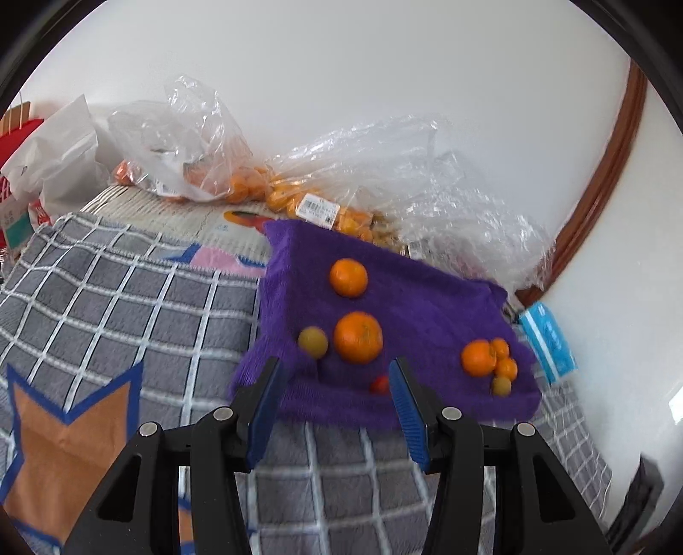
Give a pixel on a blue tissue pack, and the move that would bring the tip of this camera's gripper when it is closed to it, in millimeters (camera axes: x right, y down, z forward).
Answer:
[551, 342], offset (383, 46, 220)

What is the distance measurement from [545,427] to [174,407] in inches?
16.38

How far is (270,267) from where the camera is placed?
0.228 metres

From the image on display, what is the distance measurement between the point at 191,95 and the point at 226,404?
0.268 meters

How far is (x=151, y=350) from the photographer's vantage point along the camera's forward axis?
0.148 m

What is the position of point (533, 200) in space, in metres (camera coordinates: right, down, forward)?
(0.464, -0.228, 0.462)

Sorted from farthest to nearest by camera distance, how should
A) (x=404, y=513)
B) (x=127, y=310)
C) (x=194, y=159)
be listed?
1. (x=194, y=159)
2. (x=127, y=310)
3. (x=404, y=513)

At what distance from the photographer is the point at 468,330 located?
0.336 meters

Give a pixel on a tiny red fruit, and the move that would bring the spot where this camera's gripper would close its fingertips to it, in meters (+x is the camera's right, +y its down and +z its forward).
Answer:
[379,384], offset (0.032, 0.032, 0.060)

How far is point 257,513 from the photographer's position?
10.5cm

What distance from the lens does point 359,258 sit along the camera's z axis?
0.314 meters

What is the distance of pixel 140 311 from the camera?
0.163 metres

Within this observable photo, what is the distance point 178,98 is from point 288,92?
8.47 inches

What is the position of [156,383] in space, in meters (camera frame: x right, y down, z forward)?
(-0.117, 0.056, 0.134)

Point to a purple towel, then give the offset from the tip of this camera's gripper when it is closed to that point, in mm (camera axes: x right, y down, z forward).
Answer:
(427, 299), offset (121, -31, 210)

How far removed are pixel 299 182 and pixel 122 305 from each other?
279 millimetres

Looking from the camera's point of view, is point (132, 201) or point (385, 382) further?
point (132, 201)

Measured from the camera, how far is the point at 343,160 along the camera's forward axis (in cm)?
34.0

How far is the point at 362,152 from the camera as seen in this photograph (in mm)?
337

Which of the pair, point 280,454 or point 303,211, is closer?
point 280,454
